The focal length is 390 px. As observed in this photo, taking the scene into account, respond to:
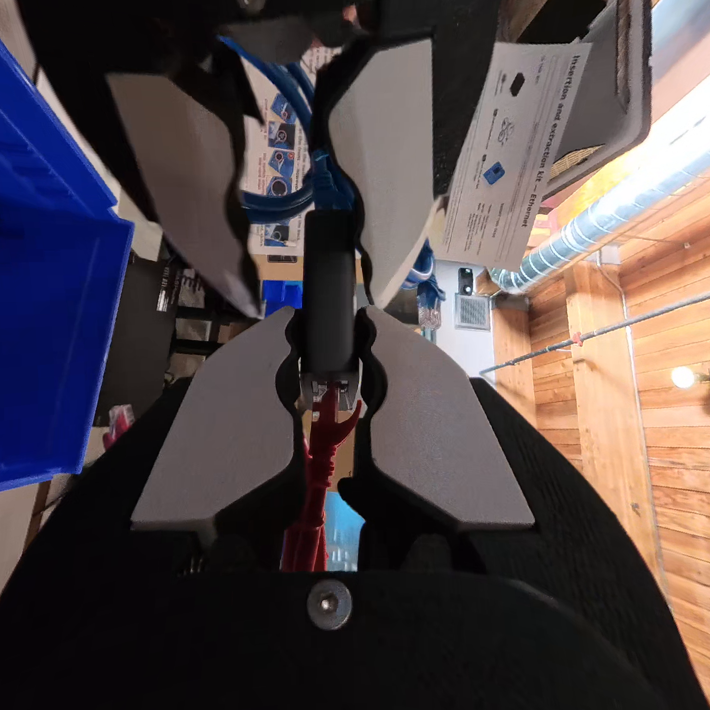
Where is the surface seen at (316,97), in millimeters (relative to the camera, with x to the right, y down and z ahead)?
(-11, -68, 98)

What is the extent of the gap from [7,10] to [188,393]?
1.389ft

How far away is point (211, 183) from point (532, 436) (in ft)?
0.33

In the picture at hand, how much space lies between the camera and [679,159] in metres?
1.85

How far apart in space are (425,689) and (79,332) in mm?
347

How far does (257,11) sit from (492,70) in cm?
55.9

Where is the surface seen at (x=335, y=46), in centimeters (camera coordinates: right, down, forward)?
(-0.5, -6.9, 8.3)

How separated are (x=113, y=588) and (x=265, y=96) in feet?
1.57

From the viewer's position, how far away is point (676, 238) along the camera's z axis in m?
2.73

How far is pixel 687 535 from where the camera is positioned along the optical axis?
2.60 m

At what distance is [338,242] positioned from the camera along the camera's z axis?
124 millimetres

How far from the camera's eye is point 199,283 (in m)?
2.09

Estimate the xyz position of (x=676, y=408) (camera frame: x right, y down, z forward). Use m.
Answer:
(2.074, 0.333, 2.688)

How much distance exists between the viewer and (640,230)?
2938 millimetres

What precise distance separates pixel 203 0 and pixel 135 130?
0.04 meters

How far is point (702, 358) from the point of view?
8.303 ft

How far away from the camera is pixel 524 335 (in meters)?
4.32

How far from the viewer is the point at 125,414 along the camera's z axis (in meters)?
0.36
